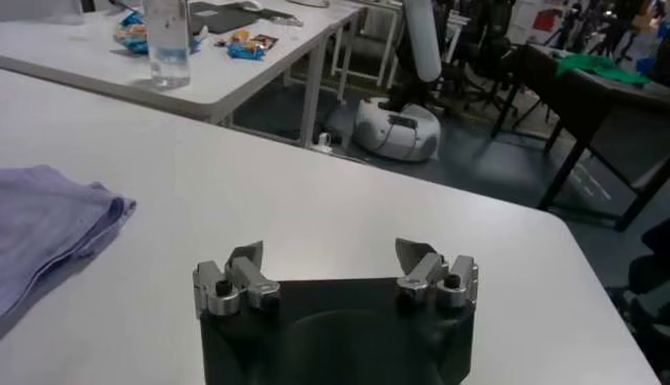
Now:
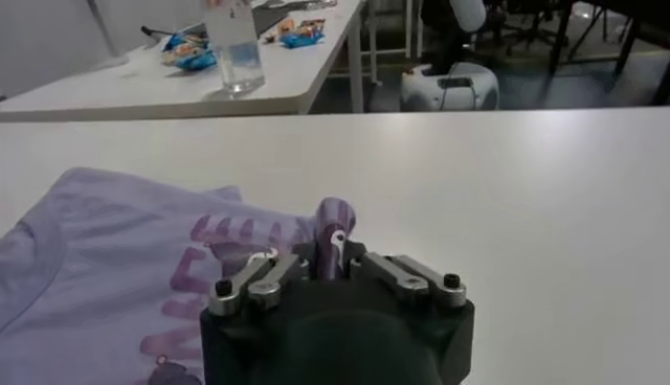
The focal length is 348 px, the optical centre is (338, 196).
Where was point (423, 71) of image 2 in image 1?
[380, 103]
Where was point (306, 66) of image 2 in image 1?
[233, 78]
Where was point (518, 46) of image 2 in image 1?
[475, 104]
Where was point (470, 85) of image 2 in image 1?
[415, 127]
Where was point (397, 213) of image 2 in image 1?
[209, 208]
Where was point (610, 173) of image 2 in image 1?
[364, 218]
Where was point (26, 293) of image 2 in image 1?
out of view
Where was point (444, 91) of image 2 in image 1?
[390, 126]
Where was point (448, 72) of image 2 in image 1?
[400, 111]
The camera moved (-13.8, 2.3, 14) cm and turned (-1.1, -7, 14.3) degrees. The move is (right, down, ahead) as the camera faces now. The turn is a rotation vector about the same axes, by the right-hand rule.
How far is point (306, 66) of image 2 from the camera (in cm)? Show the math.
Match in image 1: (233, 78)
Lens distortion: small
With the camera's turn undone = (233, 78) rotated by (1.1, 7, -14.3) degrees = (251, 98)
Shift in x = 251 − 306 = -55 px
Pixels from centre = 251 − 338 = -87 px
Depth = (focal length × move right − pixels from centre × move ahead) ÷ shift = (348 × (-13.8) − (-87) × 14) ÷ (-55) = (-4802.4 − (-1218)) ÷ (-55) = -3584.4 ÷ (-55) = 65.2 cm
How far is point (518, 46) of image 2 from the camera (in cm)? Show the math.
Match in image 1: (475, 104)
Lens distortion: small
With the camera's turn undone = (475, 104) rotated by (1.1, 7, -14.3) degrees = (497, 53)
Shift in x = 497 − 518 = -21 px
Pixels from centre = 497 − 338 = 159 px
Depth = (focal length × move right − pixels from centre × move ahead) ÷ shift = (348 × (-13.8) − 159 × 14) ÷ (-21) = (-4802.4 − 2226) ÷ (-21) = -7028.4 ÷ (-21) = 334.7 cm
